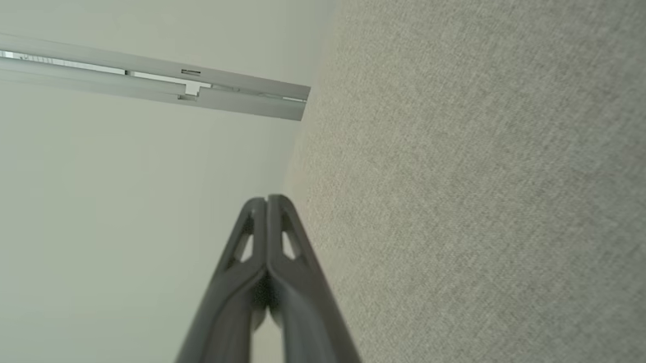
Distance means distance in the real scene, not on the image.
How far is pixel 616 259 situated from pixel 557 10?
0.311ft

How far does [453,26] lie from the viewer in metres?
0.225

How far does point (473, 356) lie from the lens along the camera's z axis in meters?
0.190

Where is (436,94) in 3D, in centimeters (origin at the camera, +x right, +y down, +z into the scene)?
(6.0, -4.6, 23.0)

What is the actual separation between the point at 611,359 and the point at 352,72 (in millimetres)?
252

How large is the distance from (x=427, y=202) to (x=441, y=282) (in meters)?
0.041

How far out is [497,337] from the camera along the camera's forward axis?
0.590 ft

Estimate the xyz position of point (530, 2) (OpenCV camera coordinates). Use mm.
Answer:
(85, -74, 182)

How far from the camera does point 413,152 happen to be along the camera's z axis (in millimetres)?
243

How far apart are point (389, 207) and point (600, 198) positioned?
0.120 m

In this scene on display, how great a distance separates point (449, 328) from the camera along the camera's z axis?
204 mm

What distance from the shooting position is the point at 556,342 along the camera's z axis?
15.9 centimetres

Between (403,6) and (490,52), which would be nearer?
(490,52)

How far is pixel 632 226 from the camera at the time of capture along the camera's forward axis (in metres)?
0.141

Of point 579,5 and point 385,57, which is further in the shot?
point 385,57

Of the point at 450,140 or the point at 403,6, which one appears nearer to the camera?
the point at 450,140

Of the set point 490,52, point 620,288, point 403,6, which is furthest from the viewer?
point 403,6

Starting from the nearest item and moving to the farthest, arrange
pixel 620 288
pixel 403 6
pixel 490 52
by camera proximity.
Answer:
pixel 620 288 < pixel 490 52 < pixel 403 6

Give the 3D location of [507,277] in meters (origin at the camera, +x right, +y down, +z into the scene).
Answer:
(0.073, 0.039, 0.179)

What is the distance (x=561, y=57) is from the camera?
0.548 feet

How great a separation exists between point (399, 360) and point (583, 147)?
0.471ft

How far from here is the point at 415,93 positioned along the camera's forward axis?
0.249m

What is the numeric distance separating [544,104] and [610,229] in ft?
0.171
